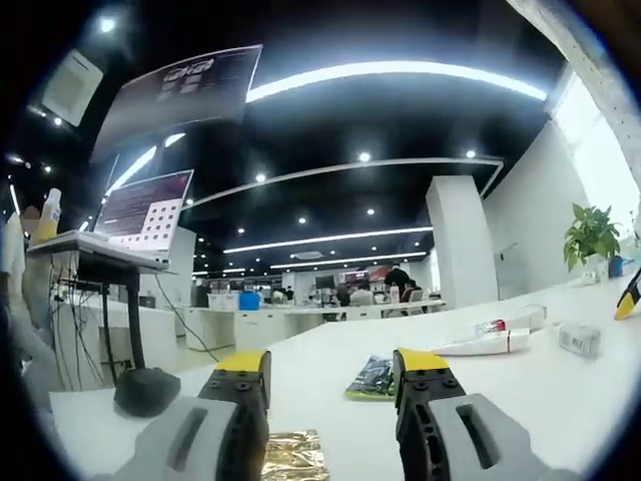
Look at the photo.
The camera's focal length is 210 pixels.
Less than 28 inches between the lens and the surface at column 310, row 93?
No
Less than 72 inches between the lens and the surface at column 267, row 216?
No
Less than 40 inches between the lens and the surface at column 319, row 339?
Yes
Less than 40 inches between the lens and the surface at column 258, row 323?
No
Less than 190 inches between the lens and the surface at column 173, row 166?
Yes
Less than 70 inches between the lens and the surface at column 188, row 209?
No
